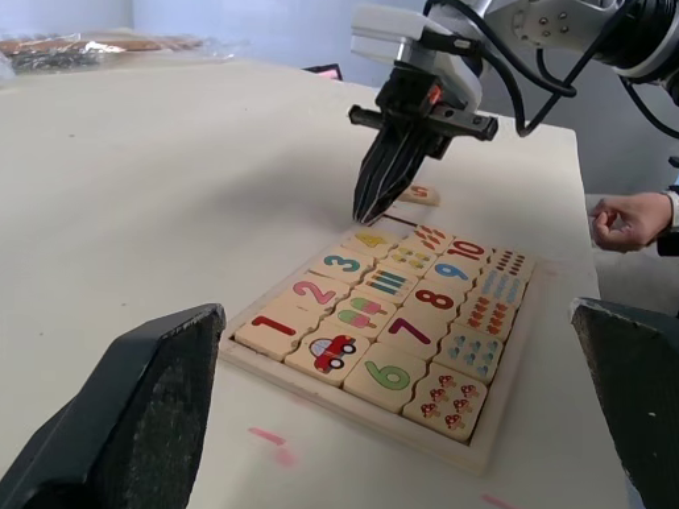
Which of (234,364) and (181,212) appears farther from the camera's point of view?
(181,212)

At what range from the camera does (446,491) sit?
0.182 m

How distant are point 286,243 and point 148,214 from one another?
0.092 meters

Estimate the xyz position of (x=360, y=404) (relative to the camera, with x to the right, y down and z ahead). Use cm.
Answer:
(0.9, 6.2, 21.2)

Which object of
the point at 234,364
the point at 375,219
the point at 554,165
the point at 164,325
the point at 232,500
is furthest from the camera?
the point at 554,165

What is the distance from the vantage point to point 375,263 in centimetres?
31.7

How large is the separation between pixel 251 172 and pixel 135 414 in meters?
0.375

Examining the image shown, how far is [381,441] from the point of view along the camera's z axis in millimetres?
199

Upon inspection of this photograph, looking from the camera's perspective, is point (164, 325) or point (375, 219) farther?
point (375, 219)

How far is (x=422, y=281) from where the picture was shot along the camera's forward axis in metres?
0.303

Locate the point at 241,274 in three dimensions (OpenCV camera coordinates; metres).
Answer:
(-0.054, 0.012, 0.289)

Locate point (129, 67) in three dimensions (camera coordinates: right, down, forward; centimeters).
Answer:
(-28.0, -24.9, 69.9)

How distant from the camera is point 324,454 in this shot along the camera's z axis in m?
0.190

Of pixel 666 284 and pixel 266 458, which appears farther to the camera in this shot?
pixel 666 284

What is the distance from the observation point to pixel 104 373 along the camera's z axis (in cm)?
6.7

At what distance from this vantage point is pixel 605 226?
80.1 cm

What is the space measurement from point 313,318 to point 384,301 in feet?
0.145

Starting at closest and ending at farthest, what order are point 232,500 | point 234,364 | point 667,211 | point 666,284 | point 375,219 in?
point 232,500, point 234,364, point 375,219, point 667,211, point 666,284

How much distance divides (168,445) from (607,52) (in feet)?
1.336

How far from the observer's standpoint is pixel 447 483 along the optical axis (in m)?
0.186

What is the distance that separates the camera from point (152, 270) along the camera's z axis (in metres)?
0.279

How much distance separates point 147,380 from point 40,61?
0.690 meters

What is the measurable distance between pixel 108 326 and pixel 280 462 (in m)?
0.106
